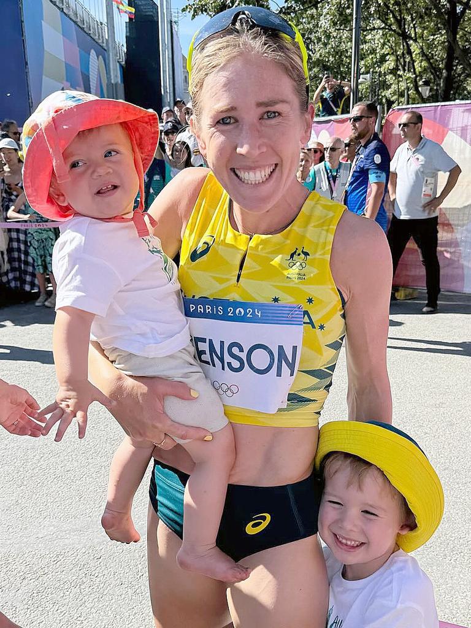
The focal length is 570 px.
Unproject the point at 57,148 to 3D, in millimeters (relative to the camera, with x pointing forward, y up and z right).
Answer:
(1313, 378, -406)

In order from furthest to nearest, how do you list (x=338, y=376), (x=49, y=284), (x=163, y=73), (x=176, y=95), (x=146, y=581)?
1. (x=176, y=95)
2. (x=163, y=73)
3. (x=49, y=284)
4. (x=338, y=376)
5. (x=146, y=581)

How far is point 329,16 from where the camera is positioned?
17.9 meters

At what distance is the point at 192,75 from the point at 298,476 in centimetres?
95

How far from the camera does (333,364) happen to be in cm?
132

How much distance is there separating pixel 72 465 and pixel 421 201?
4851mm

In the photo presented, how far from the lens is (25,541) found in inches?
99.7

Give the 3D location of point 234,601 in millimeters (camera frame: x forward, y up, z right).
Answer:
(1284, -643, -2)

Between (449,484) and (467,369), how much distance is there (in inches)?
74.3

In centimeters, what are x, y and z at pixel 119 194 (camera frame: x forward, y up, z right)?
(140, 29, -28)

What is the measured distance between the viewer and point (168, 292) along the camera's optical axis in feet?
4.55

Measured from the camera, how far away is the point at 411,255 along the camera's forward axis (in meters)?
7.21

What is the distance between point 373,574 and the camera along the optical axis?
1.32m

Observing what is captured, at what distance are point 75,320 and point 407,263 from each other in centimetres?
650

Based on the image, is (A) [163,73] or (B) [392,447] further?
(A) [163,73]

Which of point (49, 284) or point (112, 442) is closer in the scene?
point (112, 442)

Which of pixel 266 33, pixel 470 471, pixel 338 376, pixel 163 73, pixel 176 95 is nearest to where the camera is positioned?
pixel 266 33

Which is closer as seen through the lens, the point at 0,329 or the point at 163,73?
the point at 0,329

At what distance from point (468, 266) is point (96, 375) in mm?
6376

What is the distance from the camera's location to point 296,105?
4.15 ft

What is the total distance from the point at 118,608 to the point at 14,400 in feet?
3.61

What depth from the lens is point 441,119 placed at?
672cm

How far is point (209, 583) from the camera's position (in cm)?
135
